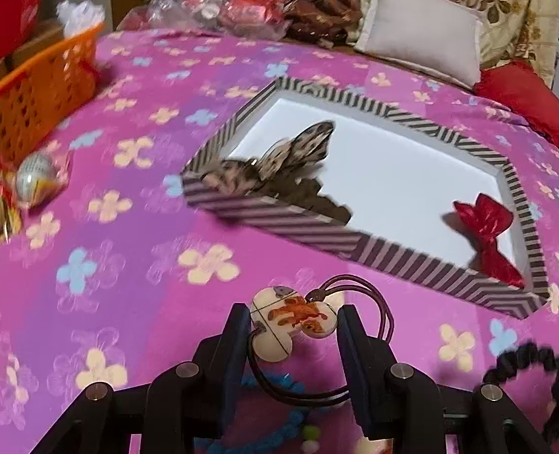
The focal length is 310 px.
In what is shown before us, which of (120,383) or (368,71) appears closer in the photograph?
(120,383)

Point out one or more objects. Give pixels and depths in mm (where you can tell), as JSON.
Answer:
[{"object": "orange basket", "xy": [17, 105]}, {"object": "leopard-print bow", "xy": [286, 154], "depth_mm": 257}, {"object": "cream hair-tie charm", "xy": [291, 320]}, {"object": "striped tray", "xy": [396, 264], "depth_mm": 217}, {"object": "pink flowered bedspread", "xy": [96, 264], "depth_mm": 211}, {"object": "red bow", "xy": [487, 228], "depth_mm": 249}]

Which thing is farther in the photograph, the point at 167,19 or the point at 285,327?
the point at 167,19

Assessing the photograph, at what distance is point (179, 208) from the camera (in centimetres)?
25.7

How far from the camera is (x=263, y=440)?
141mm

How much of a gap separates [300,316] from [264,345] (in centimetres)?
1.9

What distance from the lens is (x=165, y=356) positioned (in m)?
0.17

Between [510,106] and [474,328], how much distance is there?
72.4 cm

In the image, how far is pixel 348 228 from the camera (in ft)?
0.68

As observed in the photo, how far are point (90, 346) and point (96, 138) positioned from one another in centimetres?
26.0

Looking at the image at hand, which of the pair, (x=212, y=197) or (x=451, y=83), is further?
(x=451, y=83)

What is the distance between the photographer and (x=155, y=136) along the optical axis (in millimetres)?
303

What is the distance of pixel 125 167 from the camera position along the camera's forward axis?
0.28 m

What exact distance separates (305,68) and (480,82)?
614 millimetres

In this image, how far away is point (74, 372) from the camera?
0.506 feet

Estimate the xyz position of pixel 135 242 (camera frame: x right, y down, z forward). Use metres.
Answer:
(-0.116, 0.012, 0.229)

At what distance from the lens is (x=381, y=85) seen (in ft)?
1.62

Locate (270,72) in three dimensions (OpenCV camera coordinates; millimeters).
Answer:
(-18, -256, 465)
